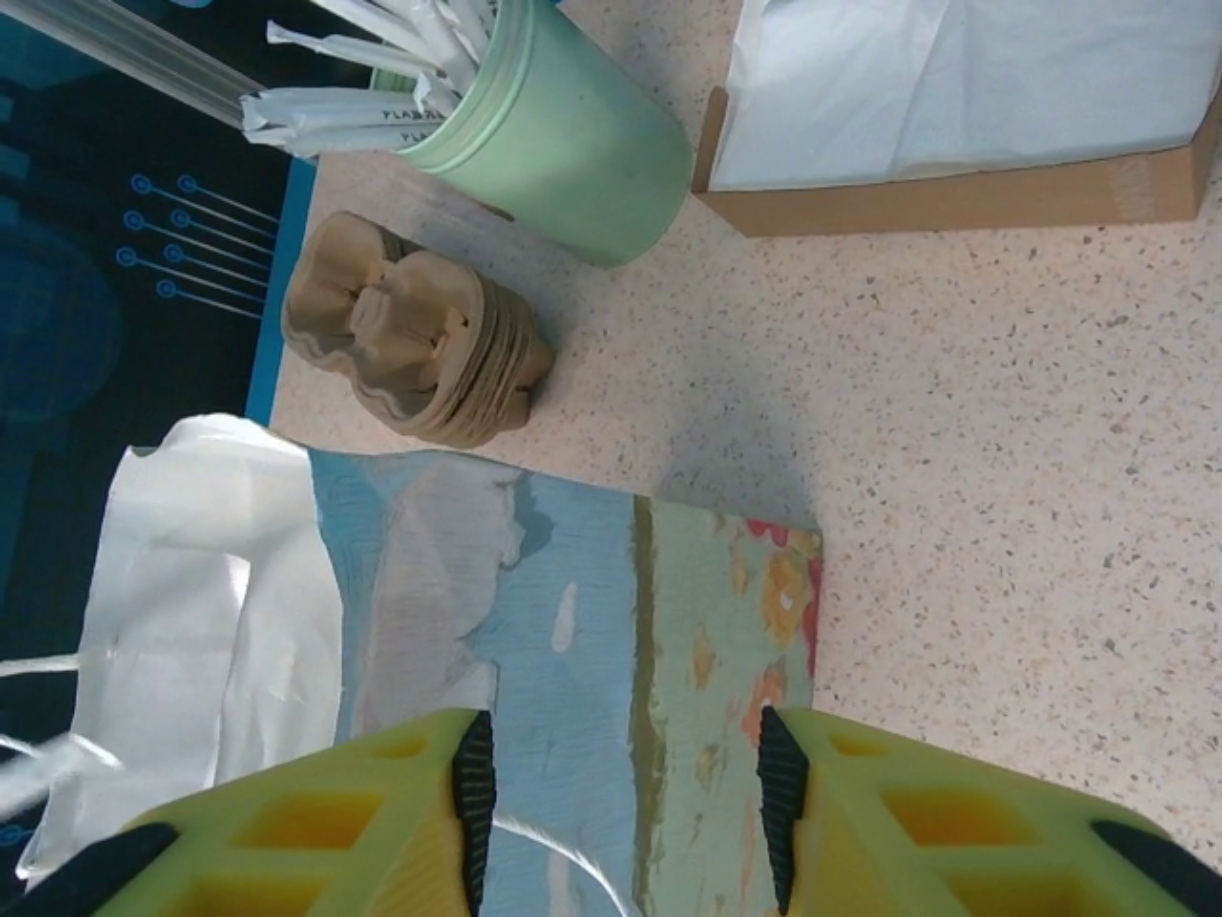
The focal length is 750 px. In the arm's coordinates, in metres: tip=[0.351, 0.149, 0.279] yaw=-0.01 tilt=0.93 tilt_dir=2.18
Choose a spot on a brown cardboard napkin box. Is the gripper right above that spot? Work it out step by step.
Brown cardboard napkin box: pixel (1148, 186)
Going straight down, the gripper lands at: (1036, 682)
Error right in the image ≈ 0.067 m
Error up in the image ≈ 0.178 m
Image right, in the arm's axes = (cos(yaw), sin(yaw)) = (cos(-0.01), sin(-0.01)) = (1.000, -0.010)
Image up, in the arm's axes = (-sin(yaw), cos(yaw)) = (0.010, 1.000)
Move = error right × image right + error up × image up = 0.067 × (1.000, -0.010) + 0.178 × (0.010, 1.000) = (0.069, 0.177) m
Goal = tip + move = (0.351, 0.149) + (0.069, 0.177) = (0.420, 0.326) m
Length of the move = √(0.069² + 0.177²) = 0.190 m
Lined up (within 0.02 m)? 0.190 ≥ 0.02, so no
